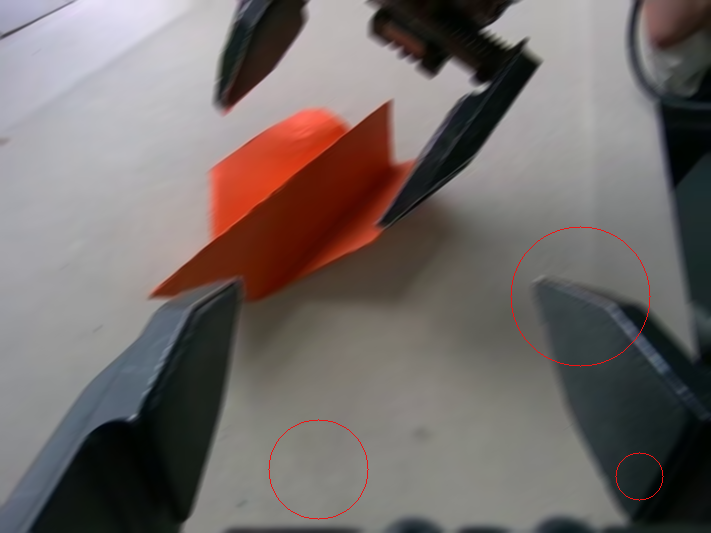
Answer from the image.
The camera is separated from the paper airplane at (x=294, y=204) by 0.171 m.
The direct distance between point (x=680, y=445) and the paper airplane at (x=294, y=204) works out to 0.140 m.
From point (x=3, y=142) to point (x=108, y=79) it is 0.071 m.
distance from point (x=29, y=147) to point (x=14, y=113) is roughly 0.030 m
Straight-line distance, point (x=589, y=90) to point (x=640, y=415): 0.326 m.
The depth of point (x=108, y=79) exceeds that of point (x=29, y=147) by 0.042 m.
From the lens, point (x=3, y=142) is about 0.211 m away.
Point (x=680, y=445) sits 0.060 m from the camera.
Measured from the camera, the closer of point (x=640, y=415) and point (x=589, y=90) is point (x=640, y=415).
